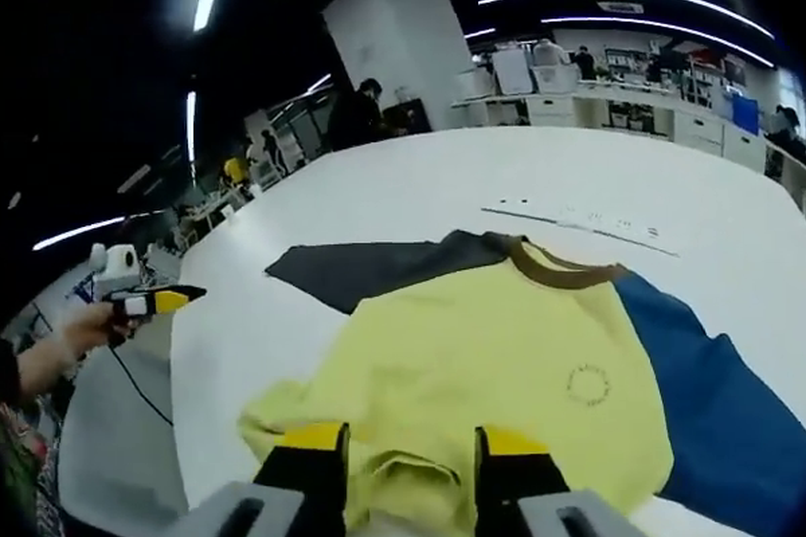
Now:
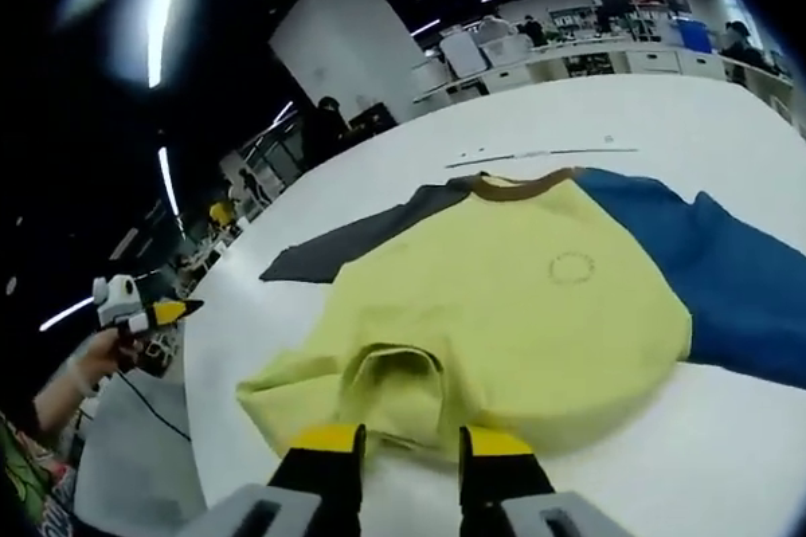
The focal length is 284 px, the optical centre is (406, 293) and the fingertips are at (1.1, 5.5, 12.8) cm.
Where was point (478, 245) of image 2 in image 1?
[506, 328]
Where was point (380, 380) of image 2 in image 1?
[394, 474]
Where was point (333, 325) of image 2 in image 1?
[343, 371]
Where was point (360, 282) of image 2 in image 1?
[377, 327]
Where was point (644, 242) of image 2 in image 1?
[658, 375]
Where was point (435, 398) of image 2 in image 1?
[450, 504]
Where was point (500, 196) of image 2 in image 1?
[537, 276]
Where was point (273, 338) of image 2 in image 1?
[273, 353]
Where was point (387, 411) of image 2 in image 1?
[397, 500]
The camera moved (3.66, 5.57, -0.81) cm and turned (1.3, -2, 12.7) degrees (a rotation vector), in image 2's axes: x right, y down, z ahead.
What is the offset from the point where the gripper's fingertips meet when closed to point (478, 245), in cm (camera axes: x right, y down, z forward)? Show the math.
Same point in image 1: (506, 328)
Lens distortion: small
Corrected for the turn = (506, 328) rotated by (-1.3, 2, -12.7) degrees = (524, 311)
Disparity in y = 311 − 245 = 66 px
Pixels from centre = 311 − 293 = 18 px
Depth = (focal length × move down − pixels from centre × move ahead) / disparity = (284 × 5.57 − 18 × (-0.81)) / 66 = (1581.88 − (-14.58)) / 66 = 1596.46 / 66 = 24.2 cm
Right of the camera ≈ 6.4 cm
Down from the camera ≈ -4.3 cm
Offset = (right, down, depth) − fingertips = (6.4, -4.3, 24.2) − (1.1, 5.5, 12.8) = (5.3, -9.8, 11.4) cm
Between the fingers? no
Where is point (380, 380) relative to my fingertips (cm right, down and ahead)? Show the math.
Same point in image 1: (394, 474)
Lens distortion: too large to triangulate
Depth by eye ≈ 14.5 cm
Right of the camera ≈ -1.4 cm
Down from the camera ≈ 4.6 cm
Offset = (right, down, depth) − fingertips = (-1.4, 4.6, 14.5) − (1.1, 5.5, 12.8) = (-2.5, -0.9, 1.7) cm
Between the fingers? no
